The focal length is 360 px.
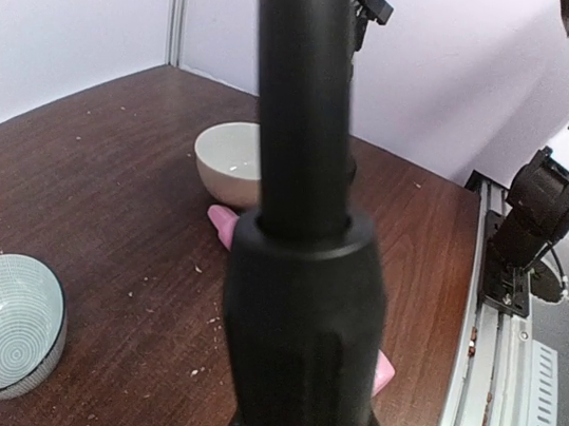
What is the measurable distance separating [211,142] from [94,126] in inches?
9.13

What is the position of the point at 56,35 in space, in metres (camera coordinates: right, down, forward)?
(-0.408, -0.312, 0.488)

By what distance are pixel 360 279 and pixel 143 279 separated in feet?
0.963

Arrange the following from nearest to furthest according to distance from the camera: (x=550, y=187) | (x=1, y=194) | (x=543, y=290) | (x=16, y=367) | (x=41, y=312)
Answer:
1. (x=16, y=367)
2. (x=41, y=312)
3. (x=550, y=187)
4. (x=1, y=194)
5. (x=543, y=290)

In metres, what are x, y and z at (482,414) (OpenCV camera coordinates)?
(0.169, 0.175, 0.238)

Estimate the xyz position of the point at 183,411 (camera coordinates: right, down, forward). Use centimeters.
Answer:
(-7.2, 13.8, 21.5)

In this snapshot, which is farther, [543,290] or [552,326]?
[543,290]

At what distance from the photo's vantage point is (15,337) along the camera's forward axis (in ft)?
0.674

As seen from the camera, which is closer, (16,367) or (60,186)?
(16,367)

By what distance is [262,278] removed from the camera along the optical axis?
0.039 m

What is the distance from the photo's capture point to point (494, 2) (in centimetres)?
42.5

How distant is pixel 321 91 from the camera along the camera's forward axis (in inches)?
1.32

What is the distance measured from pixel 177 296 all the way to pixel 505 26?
0.593 m

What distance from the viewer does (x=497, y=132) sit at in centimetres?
52.2

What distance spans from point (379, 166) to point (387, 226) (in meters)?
0.145

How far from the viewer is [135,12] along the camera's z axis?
614 millimetres

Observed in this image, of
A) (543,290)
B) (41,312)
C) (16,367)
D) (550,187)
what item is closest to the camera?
(16,367)

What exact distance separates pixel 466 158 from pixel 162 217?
51.1 centimetres

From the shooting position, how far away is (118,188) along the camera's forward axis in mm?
382

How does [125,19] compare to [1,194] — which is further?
[125,19]

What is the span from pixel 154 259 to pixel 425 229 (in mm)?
323

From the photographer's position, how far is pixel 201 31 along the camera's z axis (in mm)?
715

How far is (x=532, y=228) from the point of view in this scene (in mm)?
343
